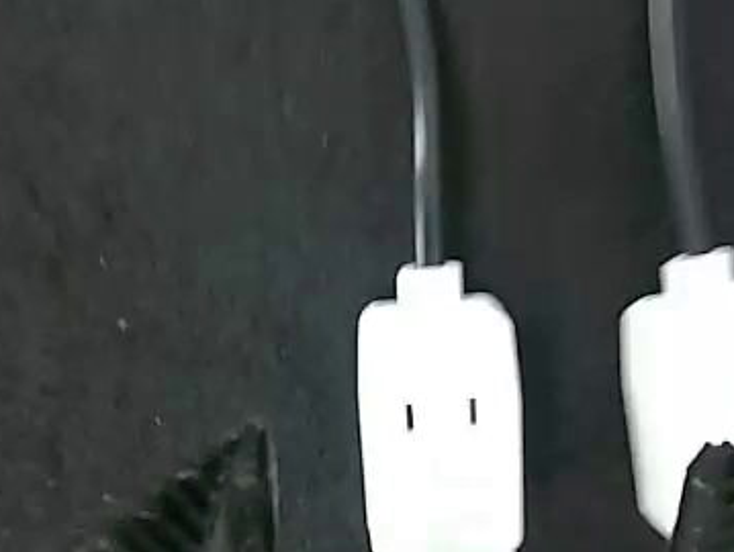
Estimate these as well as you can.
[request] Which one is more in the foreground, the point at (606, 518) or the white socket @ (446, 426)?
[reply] The white socket @ (446, 426).
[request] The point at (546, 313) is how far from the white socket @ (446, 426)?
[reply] 4cm.
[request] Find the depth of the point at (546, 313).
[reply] 19cm.
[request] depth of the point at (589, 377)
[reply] 19cm.
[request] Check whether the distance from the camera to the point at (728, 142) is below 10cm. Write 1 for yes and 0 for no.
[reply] 0
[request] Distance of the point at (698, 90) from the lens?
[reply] 18cm.
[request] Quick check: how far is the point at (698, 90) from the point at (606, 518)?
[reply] 9cm.
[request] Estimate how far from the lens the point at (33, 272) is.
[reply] 17cm.
